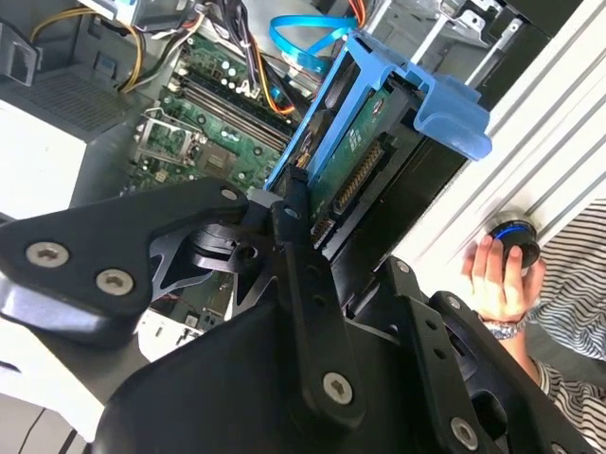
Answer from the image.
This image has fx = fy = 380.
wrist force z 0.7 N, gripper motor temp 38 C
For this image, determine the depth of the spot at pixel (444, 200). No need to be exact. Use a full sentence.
From the viewpoint of this photo, the spot at pixel (444, 200) is 0.50 meters away.
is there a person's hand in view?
Yes, a hand is resting on a round black device at the right.
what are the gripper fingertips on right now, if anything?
the blue plastic drive caddy
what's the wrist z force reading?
0.7 N
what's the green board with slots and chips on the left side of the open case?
computer motherboard
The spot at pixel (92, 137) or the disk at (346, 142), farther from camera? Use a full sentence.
Out of the spot at pixel (92, 137) and the disk at (346, 142), the one further from the camera is the spot at pixel (92, 137).
